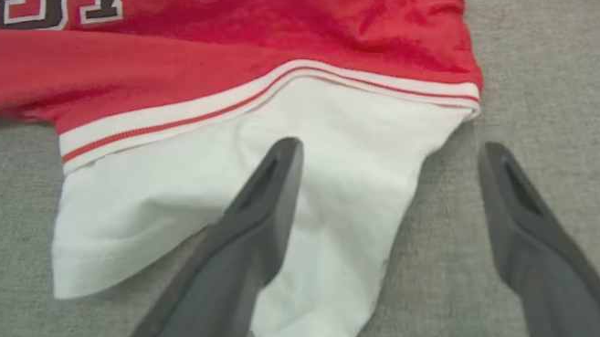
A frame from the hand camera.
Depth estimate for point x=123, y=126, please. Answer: About 0.18 meters from the camera.
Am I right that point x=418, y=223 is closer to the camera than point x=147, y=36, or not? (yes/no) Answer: Yes.
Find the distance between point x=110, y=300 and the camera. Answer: 0.16 meters from the camera.
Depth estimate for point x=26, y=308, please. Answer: It's roughly 0.17 meters from the lens.
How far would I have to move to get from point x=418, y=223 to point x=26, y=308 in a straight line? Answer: They're about 0.13 meters apart.
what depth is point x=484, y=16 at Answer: About 0.18 meters.
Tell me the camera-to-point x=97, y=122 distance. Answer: About 0.18 meters.
